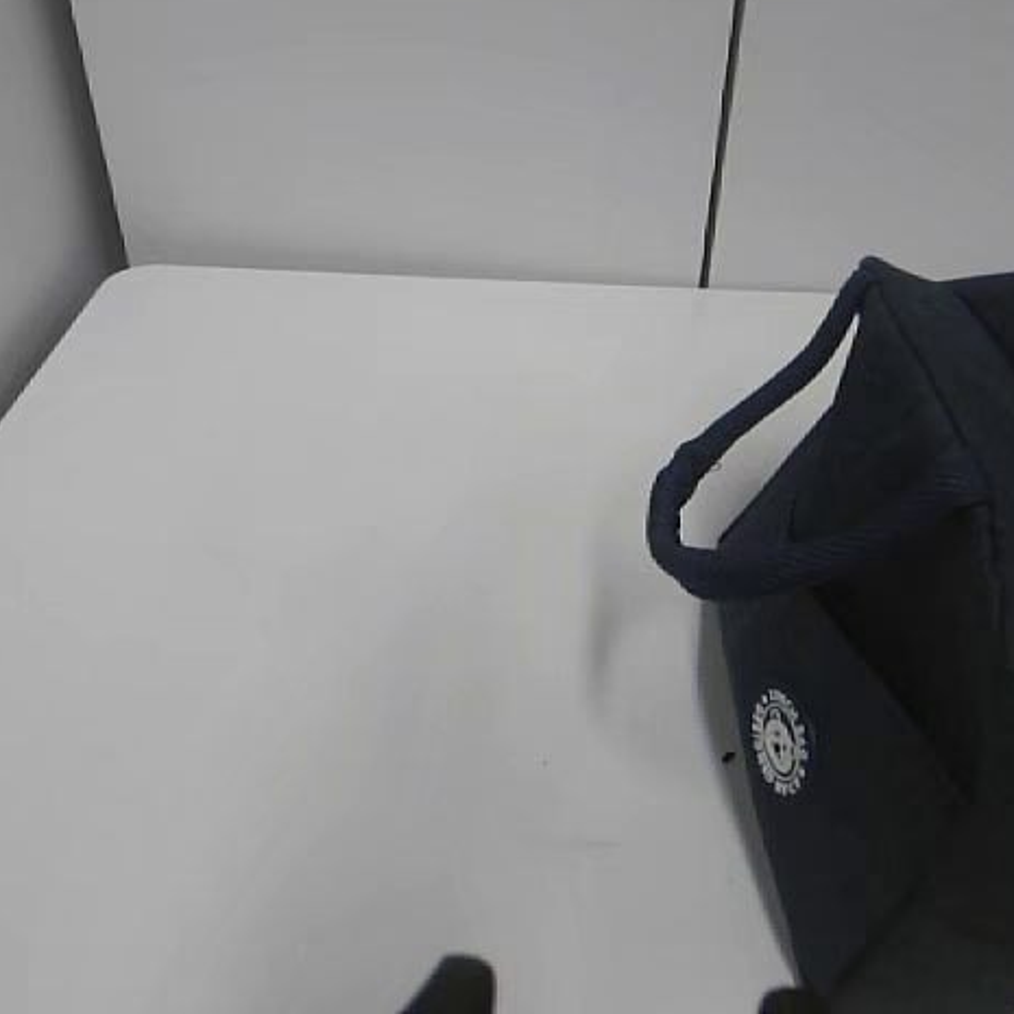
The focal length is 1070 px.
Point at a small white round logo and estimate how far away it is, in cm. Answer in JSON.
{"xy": [777, 731], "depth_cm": 37.8}
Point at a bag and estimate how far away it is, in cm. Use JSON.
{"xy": [1002, 589], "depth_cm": 28.6}
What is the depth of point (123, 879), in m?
0.372
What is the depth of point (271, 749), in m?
0.407
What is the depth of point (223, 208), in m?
0.653
